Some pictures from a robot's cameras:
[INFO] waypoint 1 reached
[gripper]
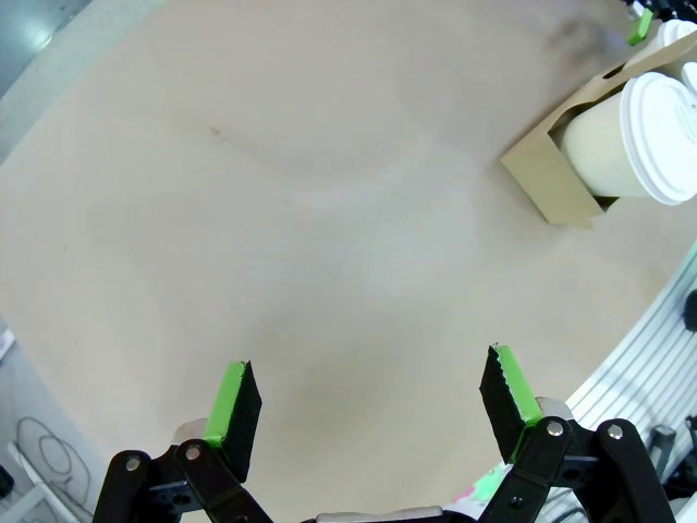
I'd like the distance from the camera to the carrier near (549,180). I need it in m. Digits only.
0.299
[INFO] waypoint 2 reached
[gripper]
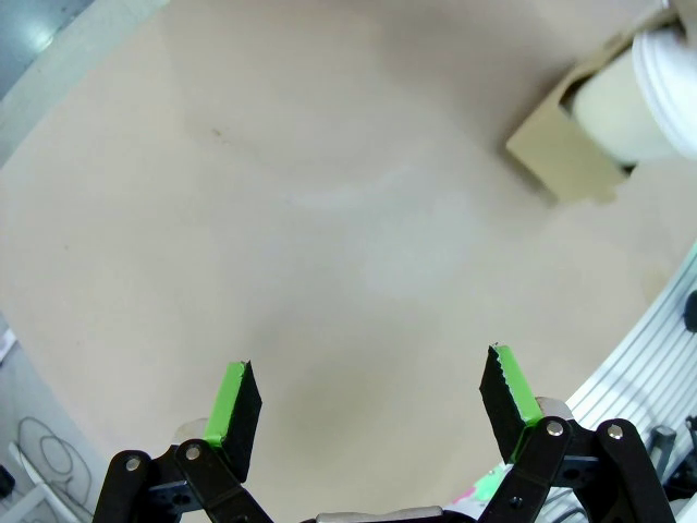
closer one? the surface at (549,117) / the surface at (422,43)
surface at (549,117)
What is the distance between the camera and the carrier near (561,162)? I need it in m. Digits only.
0.301
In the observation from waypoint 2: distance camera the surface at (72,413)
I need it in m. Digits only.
0.336
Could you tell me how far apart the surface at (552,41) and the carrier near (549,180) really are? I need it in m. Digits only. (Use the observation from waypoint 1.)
0.196
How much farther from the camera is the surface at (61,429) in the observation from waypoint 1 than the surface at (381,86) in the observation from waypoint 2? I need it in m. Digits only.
0.624
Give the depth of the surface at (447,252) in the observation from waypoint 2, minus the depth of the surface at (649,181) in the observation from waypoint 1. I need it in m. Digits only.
0.160
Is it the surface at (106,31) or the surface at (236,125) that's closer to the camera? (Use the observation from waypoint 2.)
surface at (236,125)
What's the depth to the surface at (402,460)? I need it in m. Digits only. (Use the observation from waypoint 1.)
0.354
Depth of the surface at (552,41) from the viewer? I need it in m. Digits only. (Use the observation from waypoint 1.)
0.351
